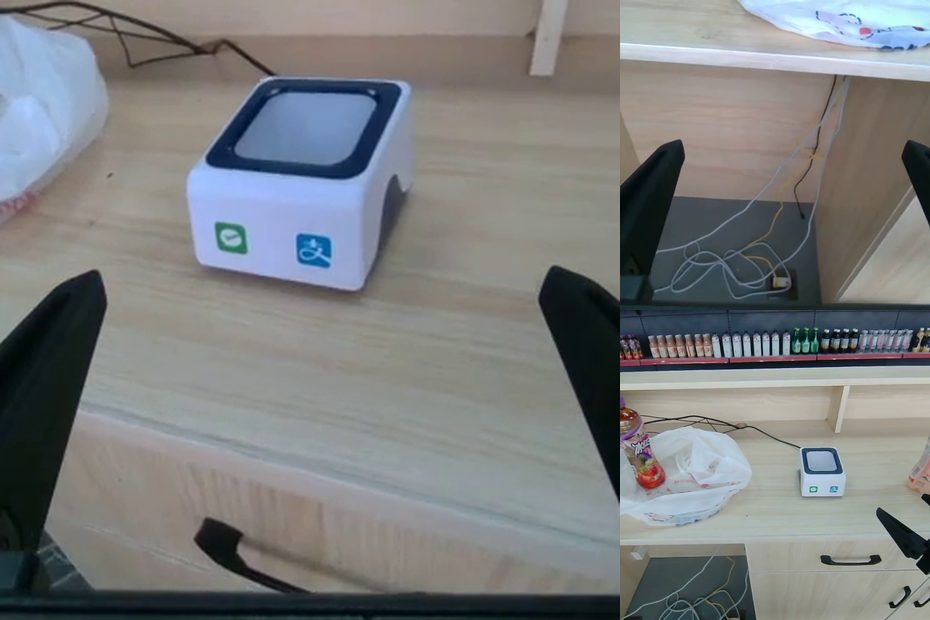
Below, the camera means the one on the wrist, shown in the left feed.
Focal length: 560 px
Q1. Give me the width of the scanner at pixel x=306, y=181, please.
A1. 126 millimetres

